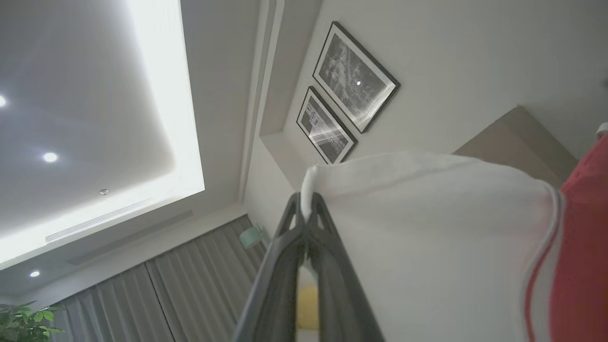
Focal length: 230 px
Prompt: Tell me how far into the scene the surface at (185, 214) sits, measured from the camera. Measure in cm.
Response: 337.0 centimeters

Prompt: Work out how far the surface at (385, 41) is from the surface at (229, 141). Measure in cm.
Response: 186.6 centimeters

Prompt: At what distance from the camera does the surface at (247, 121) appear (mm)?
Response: 2399 millimeters

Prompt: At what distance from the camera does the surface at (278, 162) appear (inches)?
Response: 90.4 inches

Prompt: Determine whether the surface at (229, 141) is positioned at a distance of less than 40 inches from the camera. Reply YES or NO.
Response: NO

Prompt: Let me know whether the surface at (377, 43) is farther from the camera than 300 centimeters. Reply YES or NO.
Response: NO

